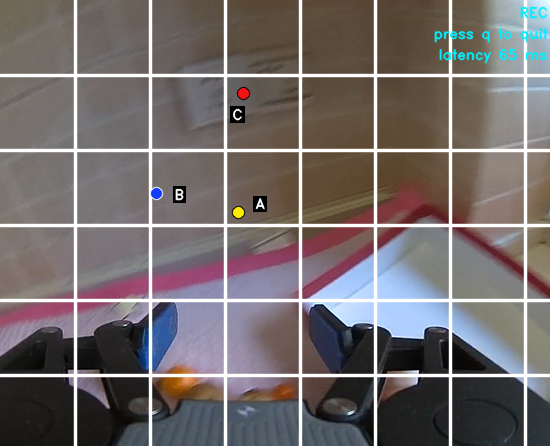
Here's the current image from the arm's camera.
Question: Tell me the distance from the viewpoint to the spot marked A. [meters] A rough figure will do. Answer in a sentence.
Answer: The spot marked A is at a depth of 0.52 m.

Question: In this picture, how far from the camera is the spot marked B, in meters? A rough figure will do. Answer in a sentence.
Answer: From the viewpoint of this photo, the spot marked B is 0.46 m away.

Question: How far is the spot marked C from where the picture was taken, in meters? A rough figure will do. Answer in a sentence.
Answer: The spot marked C has a depth from the camera of 0.42 m.

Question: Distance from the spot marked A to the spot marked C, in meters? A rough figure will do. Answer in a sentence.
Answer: The spot marked C and the spot marked A are 0.19 m apart.

